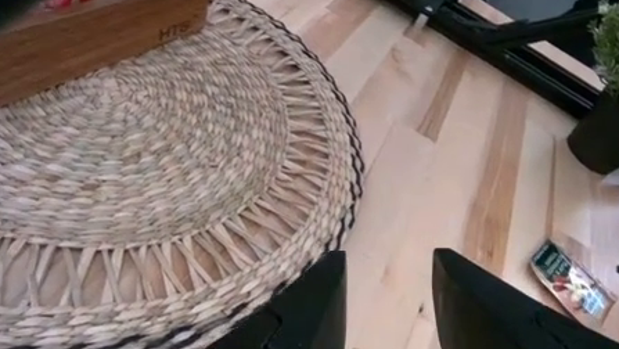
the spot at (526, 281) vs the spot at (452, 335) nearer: The spot at (452, 335)
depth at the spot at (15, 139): 28 centimetres
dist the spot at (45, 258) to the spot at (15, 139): 8 centimetres
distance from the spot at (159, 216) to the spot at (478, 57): 46 centimetres
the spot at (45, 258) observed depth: 24 centimetres
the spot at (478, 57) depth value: 57 centimetres
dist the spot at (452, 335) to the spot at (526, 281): 30 centimetres
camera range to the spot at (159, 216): 27 centimetres
